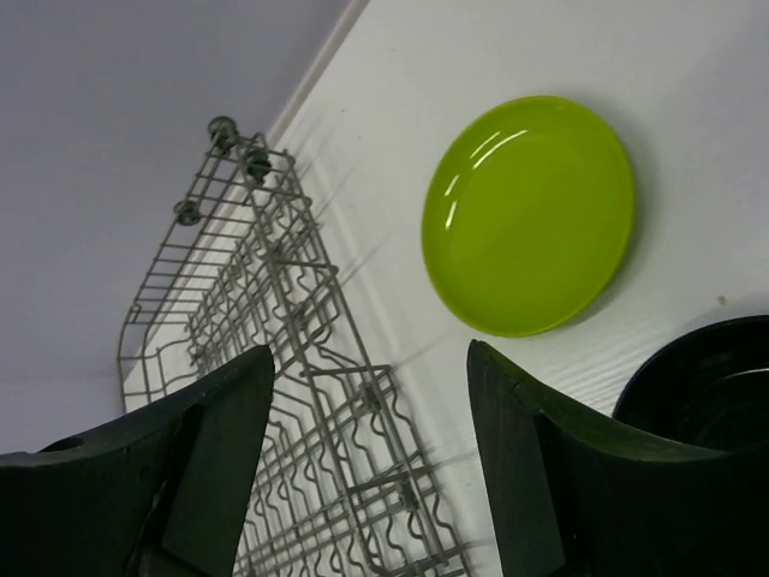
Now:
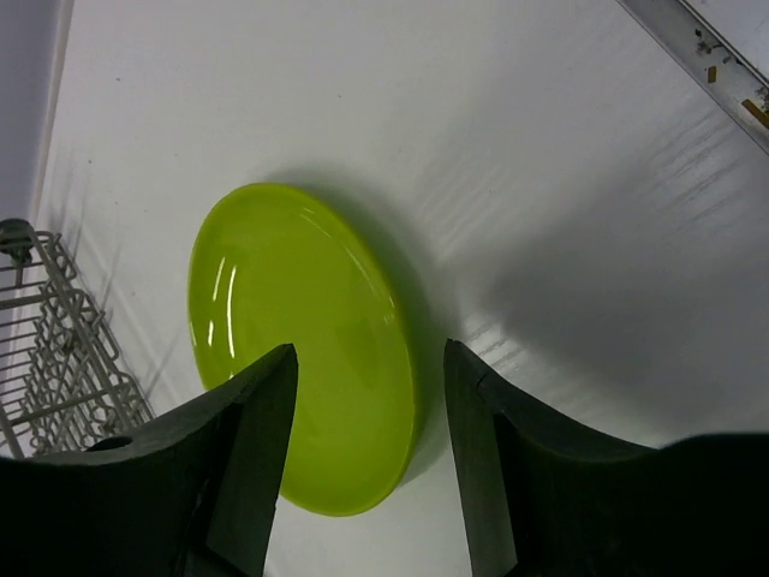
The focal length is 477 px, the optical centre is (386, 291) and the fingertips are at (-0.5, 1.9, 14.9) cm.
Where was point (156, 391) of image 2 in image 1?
[350, 284]
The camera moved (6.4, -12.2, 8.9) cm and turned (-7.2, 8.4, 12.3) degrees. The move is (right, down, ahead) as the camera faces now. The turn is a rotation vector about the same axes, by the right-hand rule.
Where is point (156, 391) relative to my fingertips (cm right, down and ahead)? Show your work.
Match in image 1: (350, 284)
Lens distortion: small
With the camera's turn undone = (350, 284) rotated by (7.2, -8.4, -12.3) degrees = (271, 239)
Shift in y = 239 - 391 = -152 px
Pixels from centre = 239 - 291 = -52 px
Depth = (focal length × move down - pixels from centre × move ahead) / shift = (477 × (-12.2) - (-52) × 8.9) / (-152) = (-5819.4 - (-462.8)) / (-152) = -5356.6 / (-152) = 35.2 cm
Right of the camera ≈ -17.2 cm
Down from the camera ≈ 7.4 cm
Offset = (right, down, depth) - fingertips = (-17.2, 7.4, 35.2) - (-0.5, 1.9, 14.9) = (-16.7, 5.5, 20.3) cm
Would closing now pinch that exact spot? no
